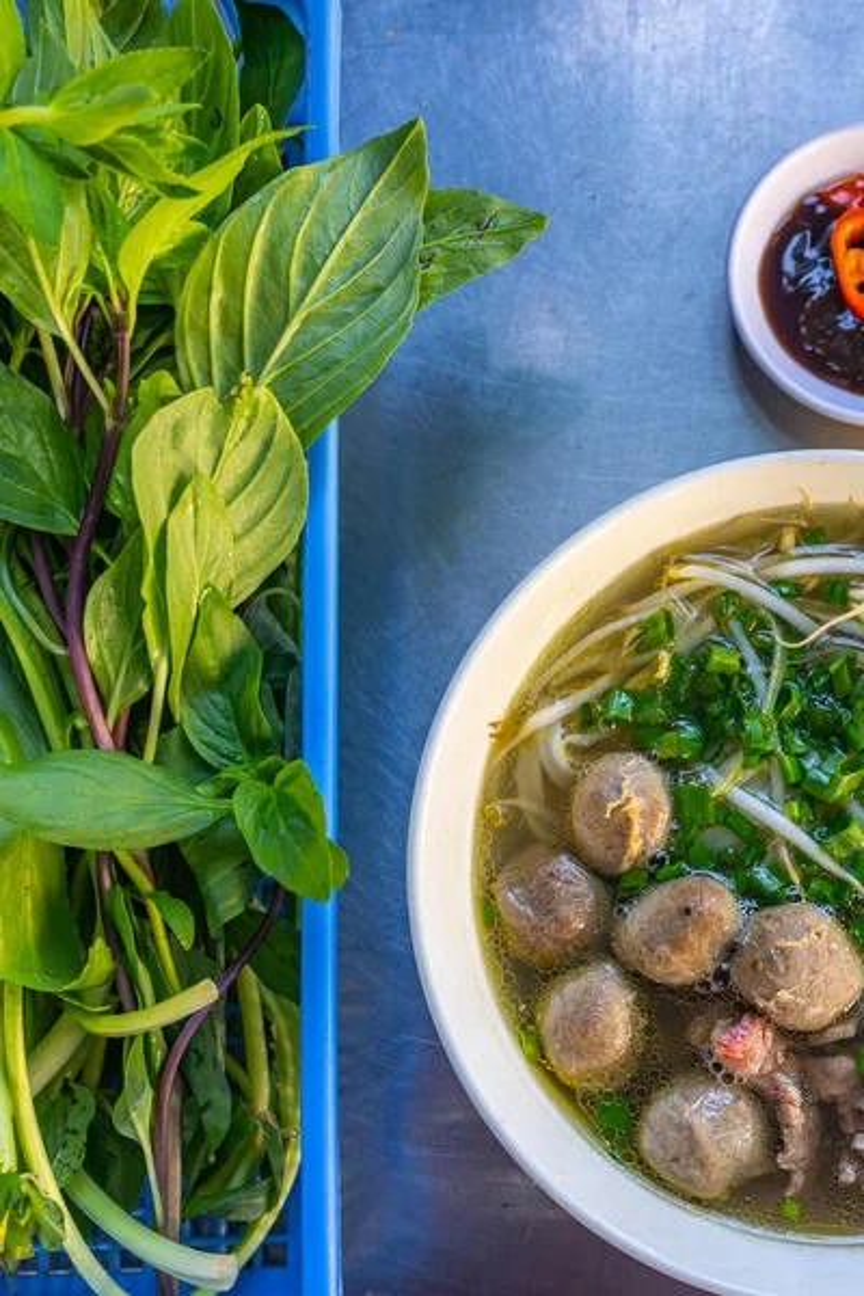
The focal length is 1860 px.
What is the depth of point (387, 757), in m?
0.439
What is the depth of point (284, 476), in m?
0.360
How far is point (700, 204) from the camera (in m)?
0.460
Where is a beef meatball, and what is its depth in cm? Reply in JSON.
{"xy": [705, 1137], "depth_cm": 37.6}
